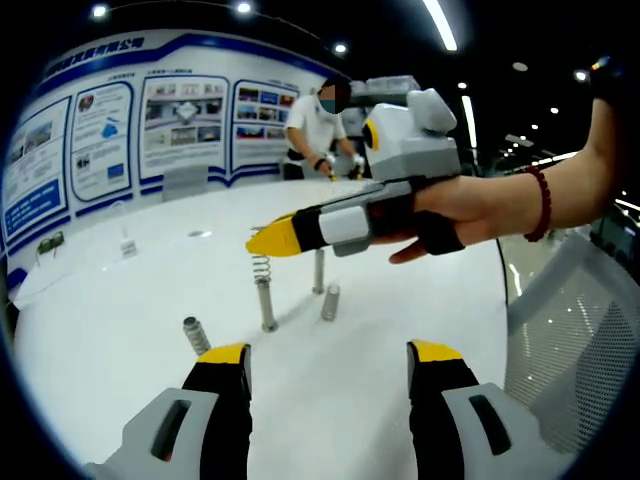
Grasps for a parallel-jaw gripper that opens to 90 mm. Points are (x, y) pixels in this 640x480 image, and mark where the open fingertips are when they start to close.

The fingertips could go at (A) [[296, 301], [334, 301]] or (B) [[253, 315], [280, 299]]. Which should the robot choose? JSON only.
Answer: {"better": "B", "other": "misses"}

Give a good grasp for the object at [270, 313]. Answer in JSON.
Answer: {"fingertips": [[248, 309], [283, 305]]}

